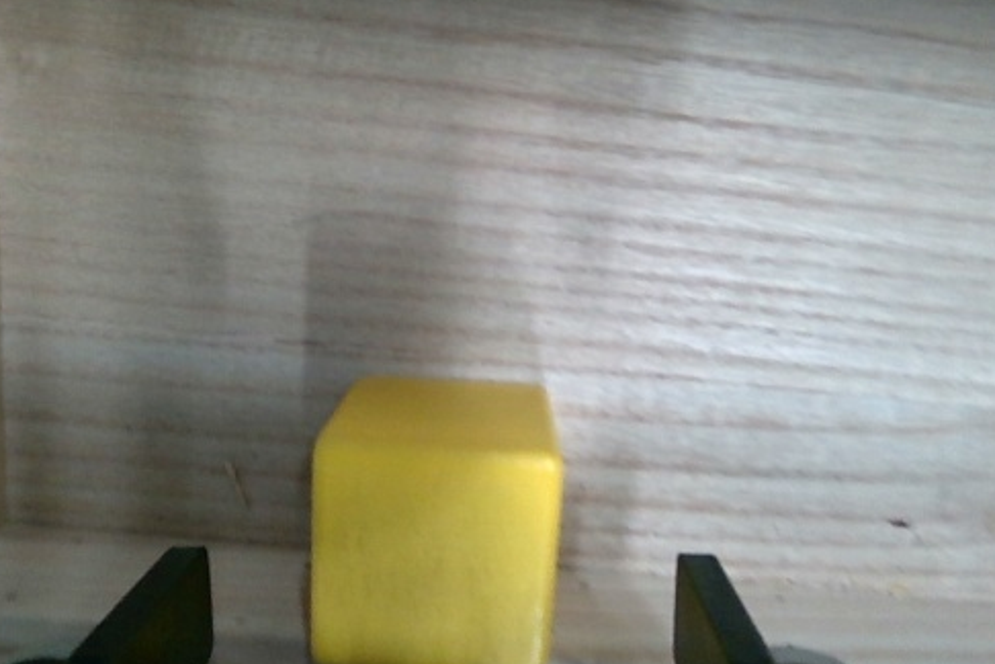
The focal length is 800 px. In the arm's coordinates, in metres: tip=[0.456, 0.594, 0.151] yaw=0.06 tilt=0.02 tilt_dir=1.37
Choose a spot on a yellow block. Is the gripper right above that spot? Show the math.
Yellow block: pixel (435, 523)
Spot straight below the gripper: (450, 572)
Error right in the image ≈ -0.003 m
Error up in the image ≈ 0.014 m
Image right, in the arm's axes = (cos(yaw), sin(yaw)) = (cos(0.06), sin(0.06)) = (0.998, 0.060)
Image up, in the arm's axes = (-sin(yaw), cos(yaw)) = (-0.060, 0.998)
Move = error right × image right + error up × image up = -0.003 × (0.998, 0.060) + 0.014 × (-0.060, 0.998) = (-0.004, 0.014) m
New position = tip + move = (0.456, 0.594) + (-0.004, 0.014) = (0.452, 0.608) m
Distance to move = √((-0.004)² + 0.014²) = 0.015 m
Lined up (within 0.02 m)? 0.015 < 0.02, so yes
